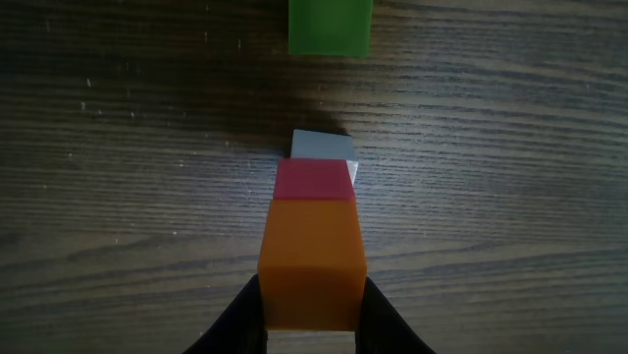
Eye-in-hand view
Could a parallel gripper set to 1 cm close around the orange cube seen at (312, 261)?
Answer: No.
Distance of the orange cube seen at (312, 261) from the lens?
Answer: The orange cube seen at (312, 261) sits about 8.0 cm away.
